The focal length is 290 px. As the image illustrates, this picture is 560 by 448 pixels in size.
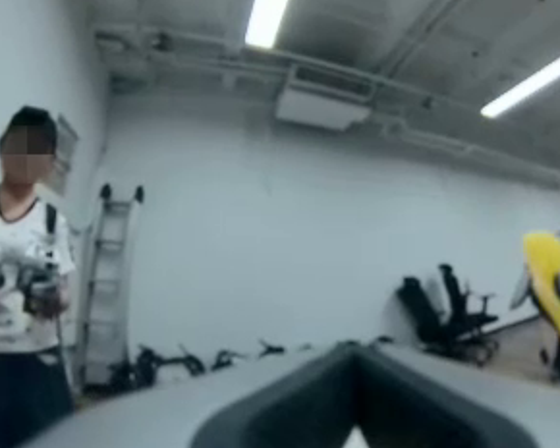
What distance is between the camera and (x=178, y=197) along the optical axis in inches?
119.90

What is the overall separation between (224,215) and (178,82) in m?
1.656

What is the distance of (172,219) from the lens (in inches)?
117.86

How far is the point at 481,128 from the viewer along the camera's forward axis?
12.368 ft

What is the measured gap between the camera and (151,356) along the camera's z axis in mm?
2576

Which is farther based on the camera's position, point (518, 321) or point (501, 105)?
point (518, 321)

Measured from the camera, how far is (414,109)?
3.465 meters

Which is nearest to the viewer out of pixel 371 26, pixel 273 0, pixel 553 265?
pixel 553 265

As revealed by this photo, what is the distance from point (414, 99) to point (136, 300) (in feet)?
13.104

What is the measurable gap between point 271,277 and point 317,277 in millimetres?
505

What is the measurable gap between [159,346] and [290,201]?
6.497ft

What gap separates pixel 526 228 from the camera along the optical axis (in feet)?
13.312

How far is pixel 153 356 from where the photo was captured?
8.467 feet

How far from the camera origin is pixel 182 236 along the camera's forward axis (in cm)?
297.7

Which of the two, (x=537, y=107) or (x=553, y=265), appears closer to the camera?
(x=553, y=265)

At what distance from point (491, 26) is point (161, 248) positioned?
13.965 ft

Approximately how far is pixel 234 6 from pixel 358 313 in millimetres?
3307

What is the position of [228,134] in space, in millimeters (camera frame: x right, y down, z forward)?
(-604, -1008, 3289)

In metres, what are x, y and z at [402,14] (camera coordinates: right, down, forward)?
(1.109, -2.081, 2.269)

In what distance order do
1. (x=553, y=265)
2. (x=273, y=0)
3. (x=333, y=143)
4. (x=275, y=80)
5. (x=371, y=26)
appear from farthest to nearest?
(x=333, y=143), (x=275, y=80), (x=371, y=26), (x=273, y=0), (x=553, y=265)

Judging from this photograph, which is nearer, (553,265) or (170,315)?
(553,265)

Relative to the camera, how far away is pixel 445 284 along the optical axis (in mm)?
3219

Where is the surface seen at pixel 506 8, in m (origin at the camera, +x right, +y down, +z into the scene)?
(2.249, -2.290, 1.959)
